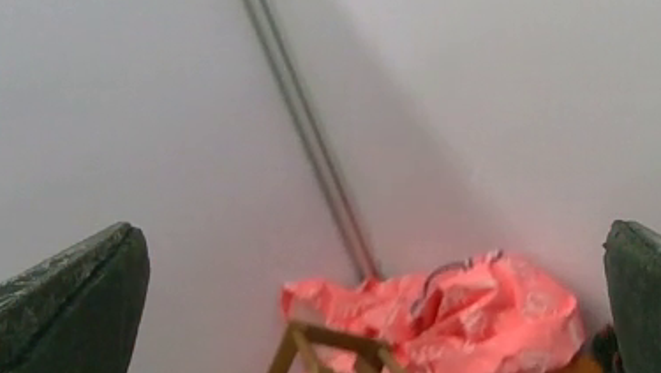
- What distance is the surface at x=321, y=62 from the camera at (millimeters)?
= 1056
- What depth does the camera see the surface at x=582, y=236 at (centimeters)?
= 88.3
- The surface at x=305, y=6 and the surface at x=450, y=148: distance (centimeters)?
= 27.5
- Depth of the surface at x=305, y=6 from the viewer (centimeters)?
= 102.2
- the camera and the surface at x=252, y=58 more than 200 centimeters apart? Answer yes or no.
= no
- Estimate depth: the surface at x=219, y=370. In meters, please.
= 1.055
